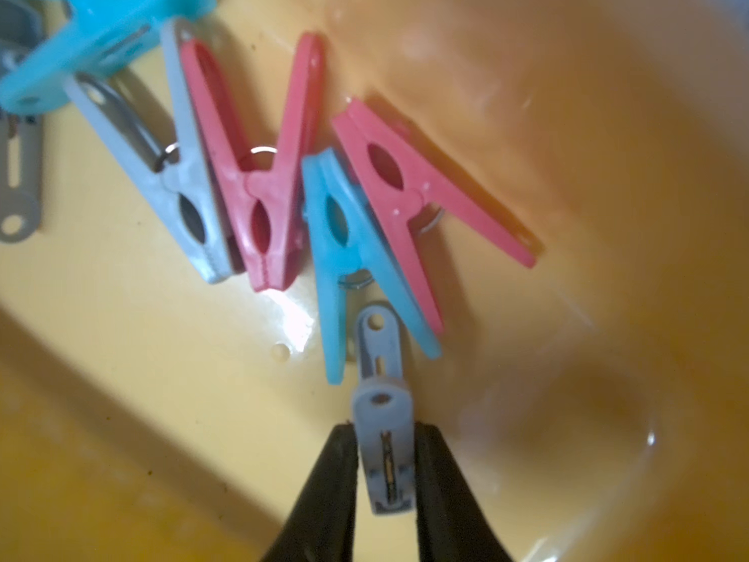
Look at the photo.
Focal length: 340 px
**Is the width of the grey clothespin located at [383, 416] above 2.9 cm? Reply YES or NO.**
NO.

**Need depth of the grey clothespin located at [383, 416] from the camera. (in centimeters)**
8.7

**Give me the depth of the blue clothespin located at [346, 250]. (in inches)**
3.2

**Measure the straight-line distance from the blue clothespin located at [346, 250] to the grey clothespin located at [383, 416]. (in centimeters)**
4.1

